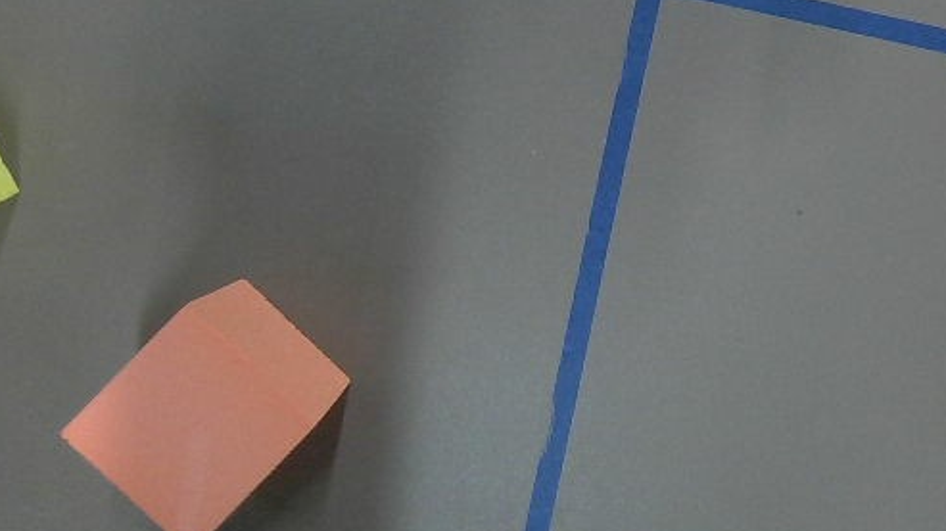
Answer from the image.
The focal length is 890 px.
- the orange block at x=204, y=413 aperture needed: 0.06 m.
